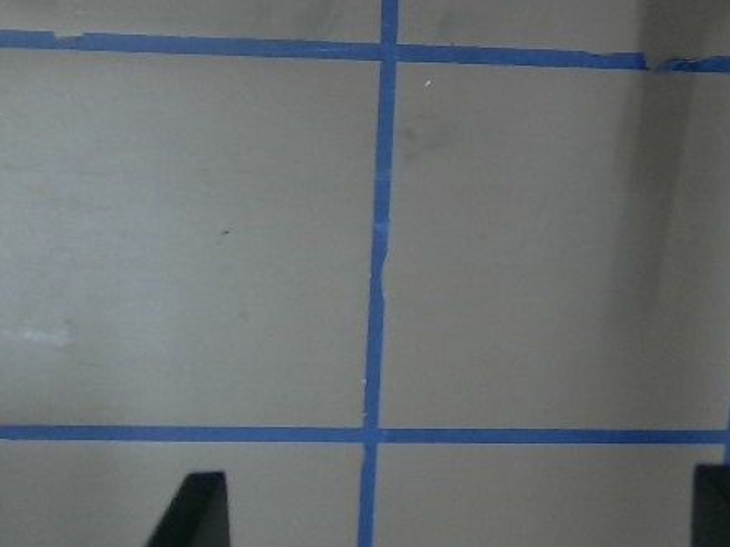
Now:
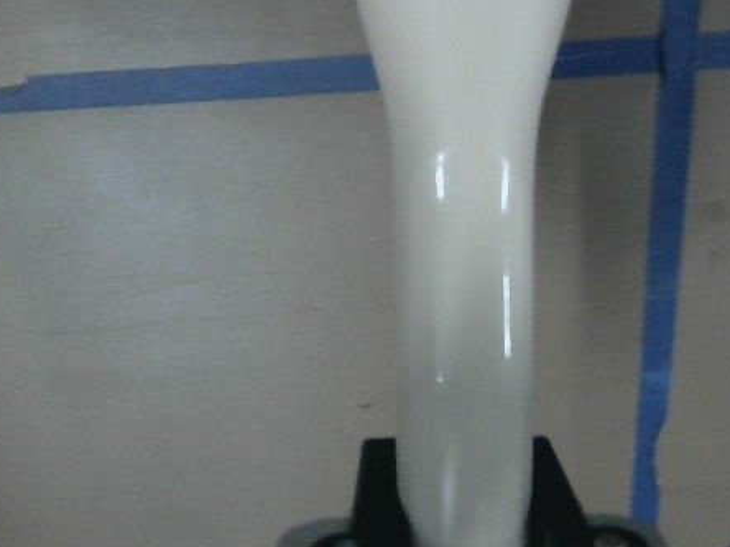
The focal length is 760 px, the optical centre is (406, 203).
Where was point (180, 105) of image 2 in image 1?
[153, 55]
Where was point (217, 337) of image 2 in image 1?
[152, 183]
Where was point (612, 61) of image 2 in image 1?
[357, 55]
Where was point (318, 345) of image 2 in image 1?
[205, 193]
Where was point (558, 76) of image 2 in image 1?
[332, 59]
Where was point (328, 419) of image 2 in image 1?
[205, 240]
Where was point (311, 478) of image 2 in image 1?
[192, 279]
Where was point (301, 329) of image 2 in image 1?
[197, 182]
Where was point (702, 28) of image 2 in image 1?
[397, 44]
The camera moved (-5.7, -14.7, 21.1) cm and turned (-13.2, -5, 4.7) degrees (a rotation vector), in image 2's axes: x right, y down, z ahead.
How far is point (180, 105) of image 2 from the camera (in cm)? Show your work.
Same point in image 1: (153, 55)
Lens distortion: small
With the camera's turn undone = (153, 55) rotated by (13.2, 5, -4.7) degrees = (191, -112)
Disparity in y = -112 − 105 = -217 px
Pixels from centre = -112 − 203 = -315 px
Depth = (focal length × move down − pixels from centre × move ahead) ÷ disparity = (760 × (-14.7) − (-315) × 21.1) ÷ (-217) = (-11172 − (-6646.5)) ÷ (-217) = -4525.5 ÷ (-217) = 20.9 cm
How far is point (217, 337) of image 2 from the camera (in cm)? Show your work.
Same point in image 1: (152, 183)
Lens distortion: small
With the camera's turn undone = (152, 183) rotated by (13.2, 5, -4.7) degrees = (210, 25)
Disparity in y = 25 − 337 = -312 px
Pixels from centre = 25 − 203 = -178 px
Depth = (focal length × move down − pixels from centre × move ahead) ÷ disparity = (760 × (-14.7) − (-178) × 21.1) ÷ (-312) = (-11172 − (-3755.8)) ÷ (-312) = -7416.2 ÷ (-312) = 23.8 cm
